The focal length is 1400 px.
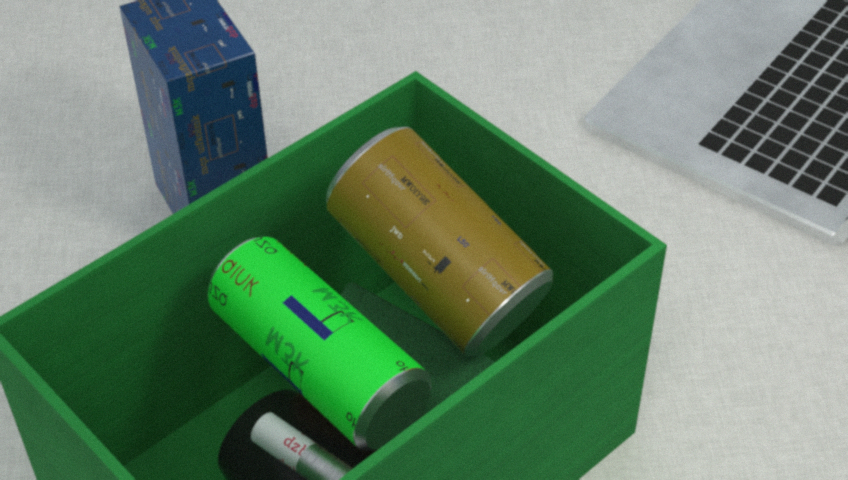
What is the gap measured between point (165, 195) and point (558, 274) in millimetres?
322

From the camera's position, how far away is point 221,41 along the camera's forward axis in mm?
884

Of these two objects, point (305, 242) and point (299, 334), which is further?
point (305, 242)

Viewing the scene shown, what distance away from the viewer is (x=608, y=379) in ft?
2.604

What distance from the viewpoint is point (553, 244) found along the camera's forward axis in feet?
2.699

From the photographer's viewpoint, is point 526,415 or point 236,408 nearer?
point 526,415

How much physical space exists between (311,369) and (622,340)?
17.7 centimetres

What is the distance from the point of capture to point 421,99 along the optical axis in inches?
33.56

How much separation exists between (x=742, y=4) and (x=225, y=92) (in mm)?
483

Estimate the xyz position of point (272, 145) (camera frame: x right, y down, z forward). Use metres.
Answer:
(-0.115, -0.072, 1.057)

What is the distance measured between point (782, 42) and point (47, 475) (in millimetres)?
668

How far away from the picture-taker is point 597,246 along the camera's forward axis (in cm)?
78.9

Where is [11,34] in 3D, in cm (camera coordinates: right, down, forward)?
(-34.1, -17.0, 115.4)

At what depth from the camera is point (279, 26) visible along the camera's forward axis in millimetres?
1158

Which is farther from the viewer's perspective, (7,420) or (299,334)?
(7,420)

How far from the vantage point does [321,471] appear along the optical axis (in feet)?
2.370

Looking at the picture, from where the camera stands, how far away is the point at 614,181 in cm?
102.7
